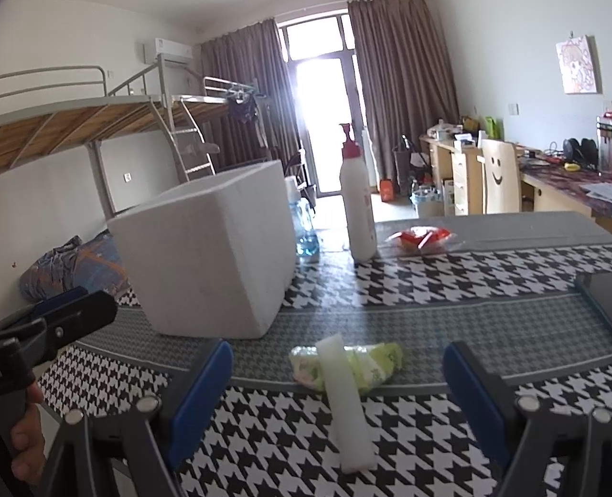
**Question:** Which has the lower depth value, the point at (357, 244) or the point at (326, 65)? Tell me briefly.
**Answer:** The point at (357, 244) is closest.

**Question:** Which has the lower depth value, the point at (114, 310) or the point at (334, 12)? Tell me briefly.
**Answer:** The point at (114, 310) is closest.

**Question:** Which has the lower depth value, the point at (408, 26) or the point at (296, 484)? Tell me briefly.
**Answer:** The point at (296, 484) is closest.

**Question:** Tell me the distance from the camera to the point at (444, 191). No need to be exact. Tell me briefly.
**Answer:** The camera is 237 cm from the point at (444, 191).

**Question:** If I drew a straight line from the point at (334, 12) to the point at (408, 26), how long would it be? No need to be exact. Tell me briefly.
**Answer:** Best guess: 99 cm.

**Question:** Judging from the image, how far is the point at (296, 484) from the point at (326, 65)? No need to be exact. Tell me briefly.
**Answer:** About 418 cm, straight-line.

